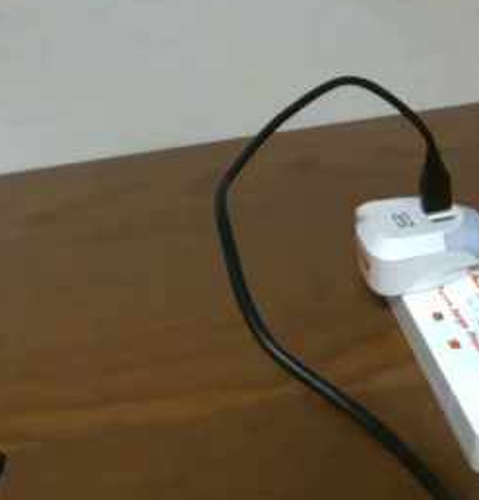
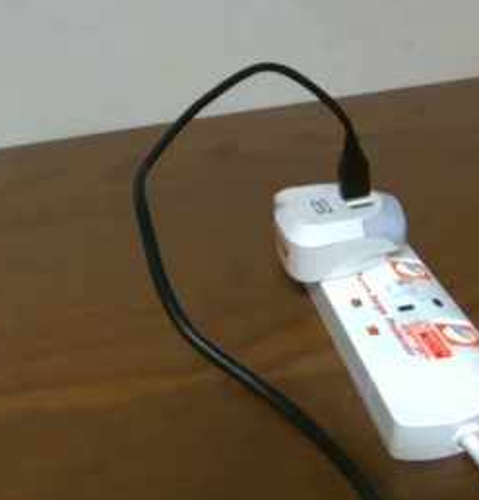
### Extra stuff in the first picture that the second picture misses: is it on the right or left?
Left

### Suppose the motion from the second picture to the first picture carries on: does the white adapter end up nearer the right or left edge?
Right

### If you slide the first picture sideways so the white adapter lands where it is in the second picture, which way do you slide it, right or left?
Left

